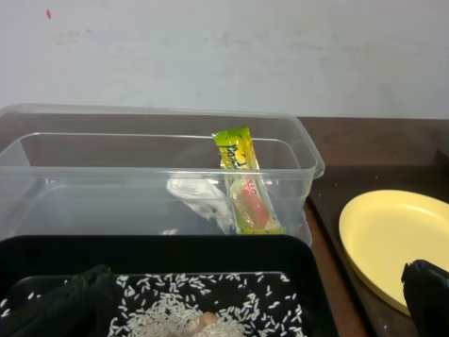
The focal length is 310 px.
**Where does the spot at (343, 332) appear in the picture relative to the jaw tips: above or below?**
below

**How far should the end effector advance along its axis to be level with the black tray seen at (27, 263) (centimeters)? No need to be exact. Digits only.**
13

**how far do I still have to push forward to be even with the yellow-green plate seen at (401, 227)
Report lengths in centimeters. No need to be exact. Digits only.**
23

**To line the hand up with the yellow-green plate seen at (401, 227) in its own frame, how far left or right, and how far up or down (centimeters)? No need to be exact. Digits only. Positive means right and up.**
17, -15

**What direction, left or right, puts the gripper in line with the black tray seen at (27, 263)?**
left

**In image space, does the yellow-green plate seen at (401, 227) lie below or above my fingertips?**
above

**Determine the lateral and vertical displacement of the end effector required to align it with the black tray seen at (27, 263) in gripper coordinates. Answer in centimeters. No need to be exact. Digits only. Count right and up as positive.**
-20, -11

